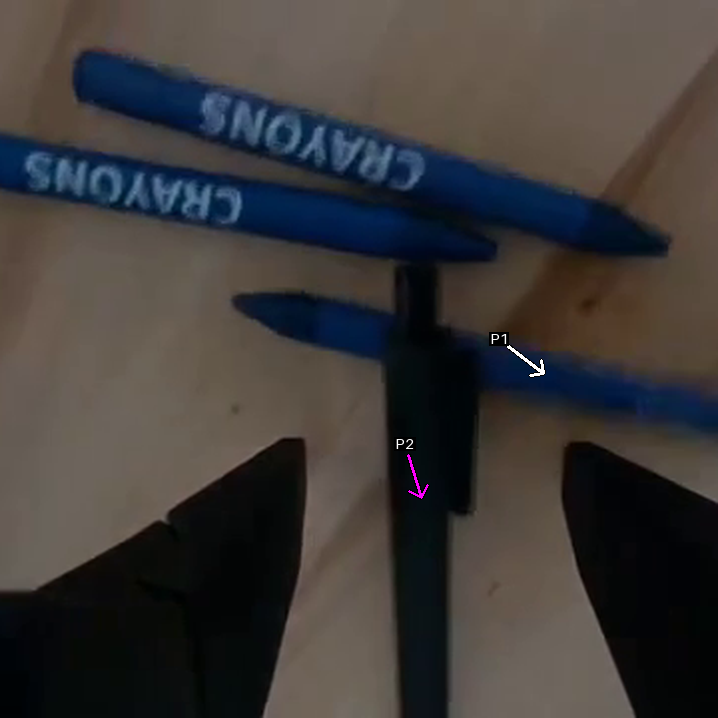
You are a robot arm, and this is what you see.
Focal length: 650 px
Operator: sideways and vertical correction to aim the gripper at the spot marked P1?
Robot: right 0.6 inches / up 0.7 inches
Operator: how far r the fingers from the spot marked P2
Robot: 0.2 inches
